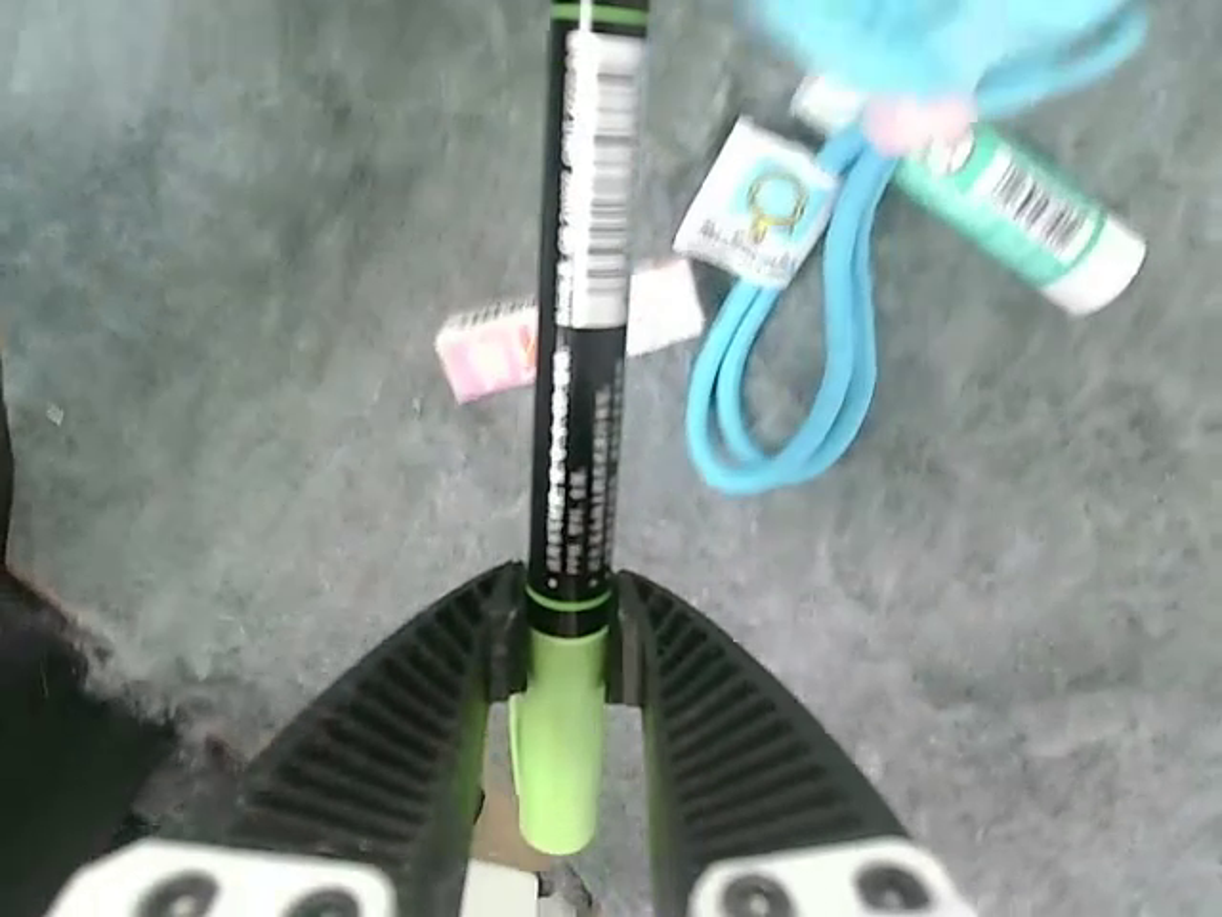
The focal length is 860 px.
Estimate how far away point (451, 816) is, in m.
0.087
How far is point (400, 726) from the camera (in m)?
0.094
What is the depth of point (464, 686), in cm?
10.2
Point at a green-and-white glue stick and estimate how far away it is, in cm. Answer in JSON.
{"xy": [999, 191], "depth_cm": 18.6}
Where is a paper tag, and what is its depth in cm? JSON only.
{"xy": [757, 218], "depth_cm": 19.4}
